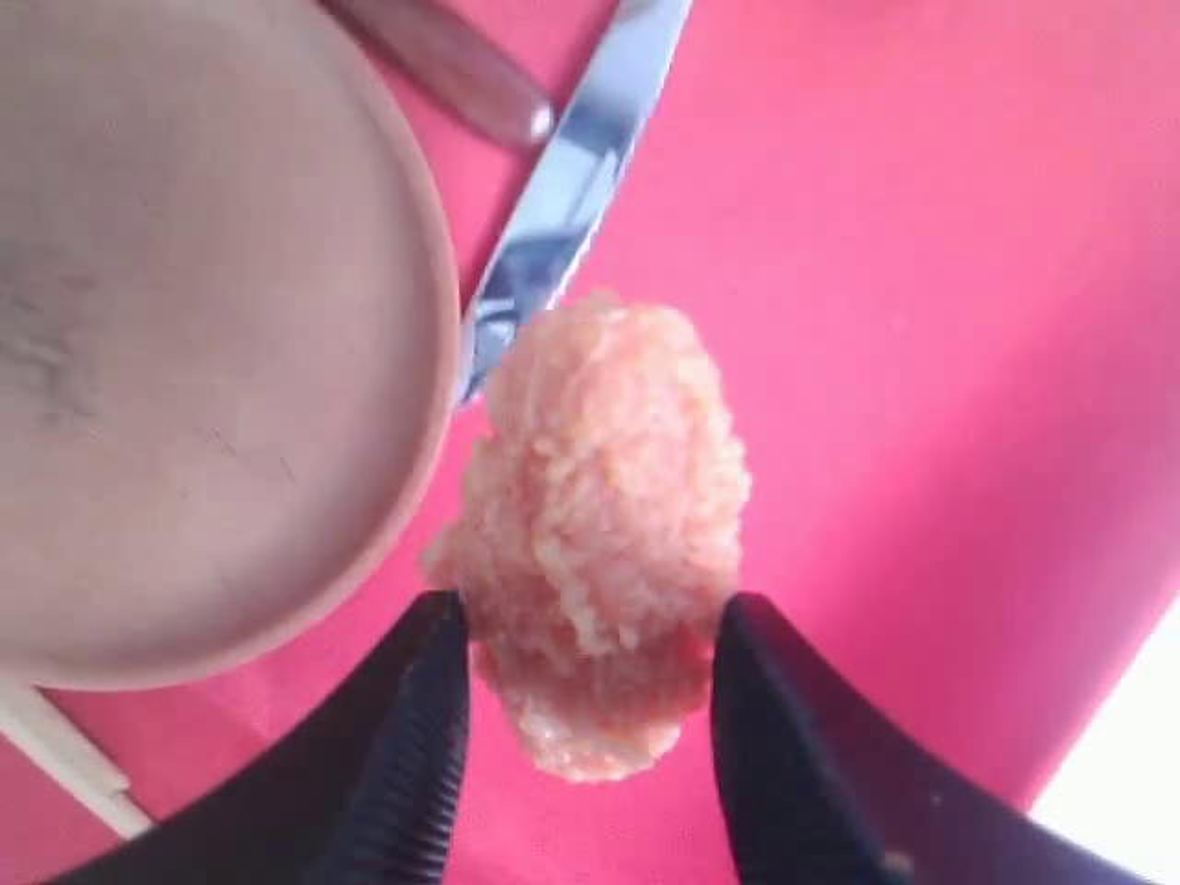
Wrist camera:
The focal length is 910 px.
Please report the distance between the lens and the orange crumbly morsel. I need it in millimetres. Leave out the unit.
103
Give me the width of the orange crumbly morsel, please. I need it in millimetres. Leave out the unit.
35
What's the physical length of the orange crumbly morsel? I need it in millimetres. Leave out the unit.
59
